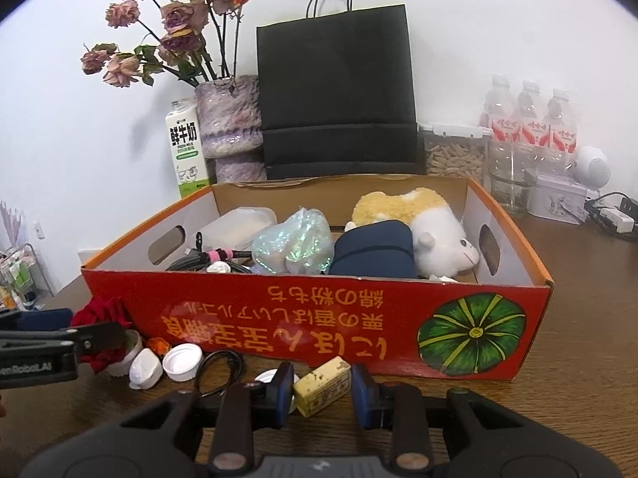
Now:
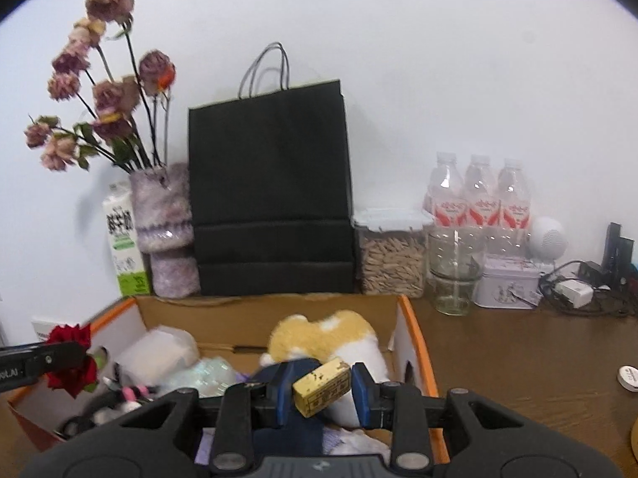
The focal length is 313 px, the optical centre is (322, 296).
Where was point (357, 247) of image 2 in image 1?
[422, 151]
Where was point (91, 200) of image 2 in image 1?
[148, 122]
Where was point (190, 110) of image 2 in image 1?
[258, 28]
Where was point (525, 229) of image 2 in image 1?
[573, 154]
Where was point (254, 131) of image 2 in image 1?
[324, 45]
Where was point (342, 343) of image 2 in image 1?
[423, 209]
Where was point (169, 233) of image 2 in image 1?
[238, 137]
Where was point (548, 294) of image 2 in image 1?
[593, 217]
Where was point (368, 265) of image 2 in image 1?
[432, 167]
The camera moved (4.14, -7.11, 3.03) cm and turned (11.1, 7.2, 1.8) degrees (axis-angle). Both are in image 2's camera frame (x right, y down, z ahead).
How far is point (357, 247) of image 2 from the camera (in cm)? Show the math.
In image 1: (422, 151)
Lens distortion: too large to triangulate
Depth ≈ 45.7 cm
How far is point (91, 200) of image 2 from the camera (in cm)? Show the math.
In image 1: (148, 122)
Lens distortion: too large to triangulate
Depth ≈ 60.7 cm
